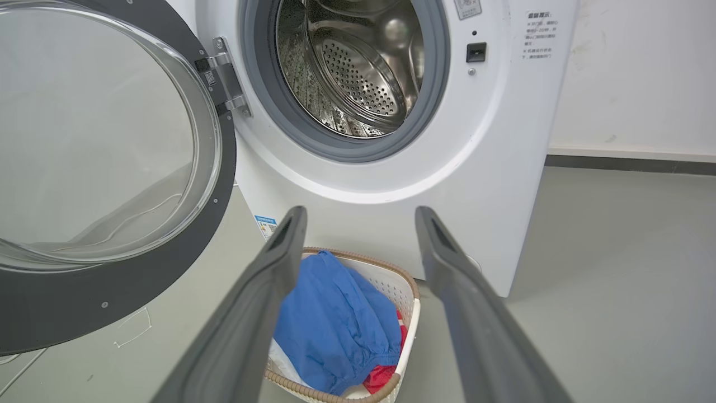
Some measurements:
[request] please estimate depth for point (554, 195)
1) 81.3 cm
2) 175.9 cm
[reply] 1
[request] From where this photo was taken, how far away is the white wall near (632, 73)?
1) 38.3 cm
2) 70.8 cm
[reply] 2
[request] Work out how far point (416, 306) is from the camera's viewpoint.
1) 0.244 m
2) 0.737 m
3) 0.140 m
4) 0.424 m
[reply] 4
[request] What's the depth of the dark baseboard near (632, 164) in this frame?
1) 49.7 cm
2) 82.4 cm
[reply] 2
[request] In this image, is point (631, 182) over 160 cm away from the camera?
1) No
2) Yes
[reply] 1
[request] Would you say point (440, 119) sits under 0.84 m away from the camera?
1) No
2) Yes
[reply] 2
